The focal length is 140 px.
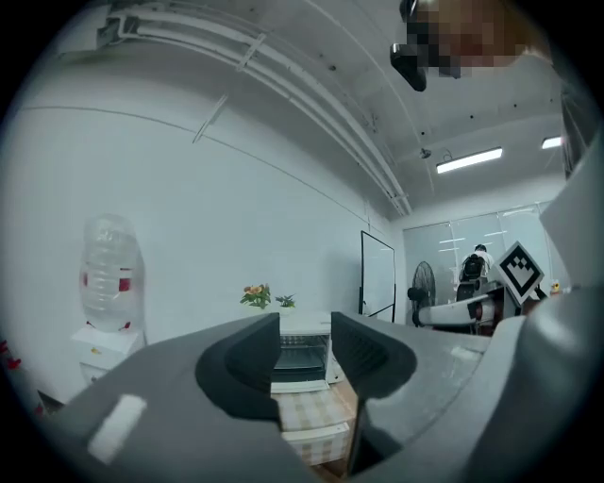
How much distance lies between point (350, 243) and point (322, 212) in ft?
1.98

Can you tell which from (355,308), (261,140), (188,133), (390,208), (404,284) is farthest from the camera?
(390,208)

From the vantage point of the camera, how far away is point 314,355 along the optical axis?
57.4 cm

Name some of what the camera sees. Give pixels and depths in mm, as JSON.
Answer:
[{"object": "oven", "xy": [304, 326], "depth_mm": 500}]

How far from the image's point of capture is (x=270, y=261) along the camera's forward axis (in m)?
1.03

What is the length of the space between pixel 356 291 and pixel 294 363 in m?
1.44

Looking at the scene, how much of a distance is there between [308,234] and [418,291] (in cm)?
148.7

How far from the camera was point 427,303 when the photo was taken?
4.252 ft

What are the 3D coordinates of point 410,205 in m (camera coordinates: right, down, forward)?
(2.519, -0.909, 2.829)

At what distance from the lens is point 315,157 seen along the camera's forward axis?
5.331ft

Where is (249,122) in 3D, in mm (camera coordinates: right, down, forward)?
(-506, -1158, 1062)

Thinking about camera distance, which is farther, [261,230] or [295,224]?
[295,224]

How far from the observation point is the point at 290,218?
121.4 cm

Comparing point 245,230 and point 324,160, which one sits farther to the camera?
point 324,160

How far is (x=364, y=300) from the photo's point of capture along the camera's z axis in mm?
1258

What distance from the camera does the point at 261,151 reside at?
3.654ft

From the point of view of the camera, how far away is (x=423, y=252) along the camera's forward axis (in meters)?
2.50

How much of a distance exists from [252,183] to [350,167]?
1944mm
